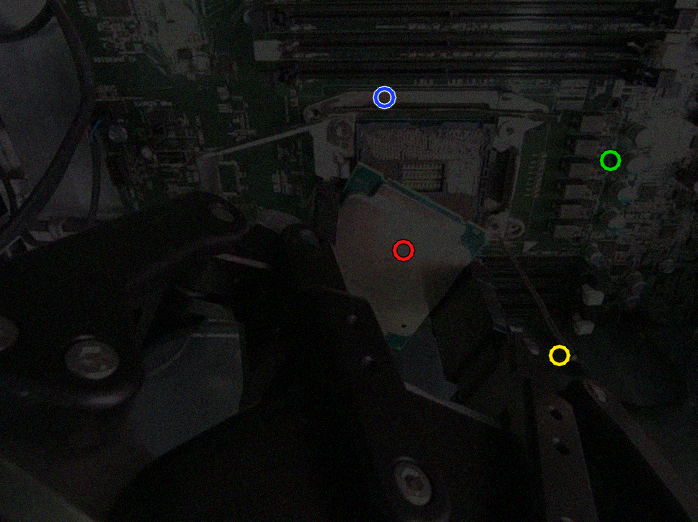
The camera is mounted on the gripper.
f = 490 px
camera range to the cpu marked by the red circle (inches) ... 5.7
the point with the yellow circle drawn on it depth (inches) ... 9.9
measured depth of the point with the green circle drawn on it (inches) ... 8.4
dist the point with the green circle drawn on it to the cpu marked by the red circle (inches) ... 5.1
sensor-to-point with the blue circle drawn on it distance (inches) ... 7.9
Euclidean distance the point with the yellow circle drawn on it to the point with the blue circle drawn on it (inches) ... 6.3
